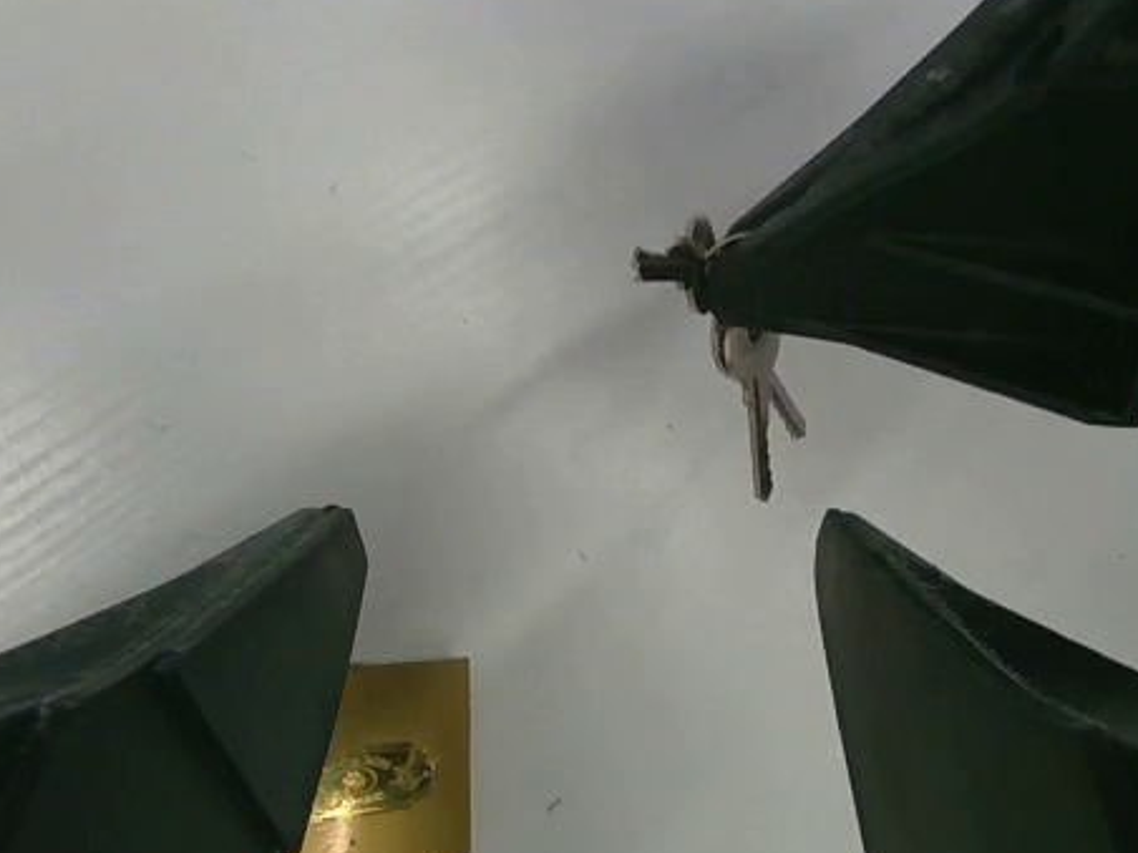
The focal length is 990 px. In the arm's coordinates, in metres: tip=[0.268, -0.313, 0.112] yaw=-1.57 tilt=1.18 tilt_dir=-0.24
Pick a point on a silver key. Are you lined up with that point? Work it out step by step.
Silver key: pixel (746, 356)
Spot straight below the gripper: (389, 567)
Error right in the picture: about 0.050 m
Error up in the picture: about 0.041 m
Picture right, in the arm's axes = (cos(yaw), sin(yaw)) = (cos(-1.57), sin(-1.57)) = (0.001, -1.000)
Picture up, in the arm's axes = (-sin(yaw), cos(yaw)) = (1.000, 0.001)
Move = error right * picture right + error up * picture up = 0.050 * (0.001, -1.000) + 0.041 * (1.000, 0.001) = (0.041, -0.050) m
Target = tip + move = (0.268, -0.313) + (0.041, -0.050) = (0.309, -0.363) m
Distance to move = sqrt(0.041^2 + (-0.050)^2) = 0.065 m
Lined up (within 0.02 m)? 0.065 >= 0.02, so no
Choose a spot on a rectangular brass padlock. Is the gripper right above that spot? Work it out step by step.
Rectangular brass padlock: pixel (394, 786)
Spot straight below the gripper: (389, 567)
Error right in the picture: about 0.000 m
Error up in the picture: about -0.048 m
Picture right, in the arm's axes = (cos(yaw), sin(yaw)) = (cos(-1.57), sin(-1.57)) = (0.001, -1.000)
Picture up, in the arm's axes = (-sin(yaw), cos(yaw)) = (1.000, 0.001)
Move = error right * picture right + error up * picture up = 0.000 * (0.001, -1.000) + (-0.048) * (1.000, 0.001) = (-0.048, 0.000) m
Target = tip + move = (0.268, -0.313) + (-0.048, 0.000) = (0.220, -0.313) m
Distance to move = sqrt((-0.048)^2 + 0.000^2) = 0.048 m
Lined up (within 0.02 m)? 0.048 >= 0.02, so no
